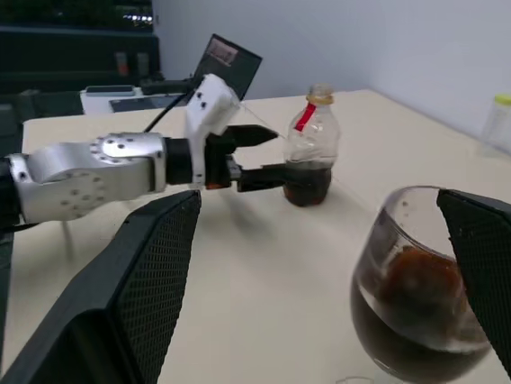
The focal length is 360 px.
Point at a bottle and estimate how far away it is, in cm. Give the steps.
Pixel: (310, 150)
Opposite edges: (303, 205), (320, 84)
Size in the image = sqrt((320 - 303)^2 + (205 - 84)^2) = 122 px
Physical size: about 15.0 cm
Distance from the camera = focal length * physical size / size in the image = 360 * 15.0 / 122 = 44.3 cm
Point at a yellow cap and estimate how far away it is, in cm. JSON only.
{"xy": [502, 99], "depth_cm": 67.5}
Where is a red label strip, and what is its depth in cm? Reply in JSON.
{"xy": [310, 108], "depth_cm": 42.4}
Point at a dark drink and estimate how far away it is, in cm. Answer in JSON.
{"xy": [309, 181], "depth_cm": 43.3}
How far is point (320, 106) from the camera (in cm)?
42.7
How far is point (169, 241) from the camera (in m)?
0.078
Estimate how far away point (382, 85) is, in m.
0.928
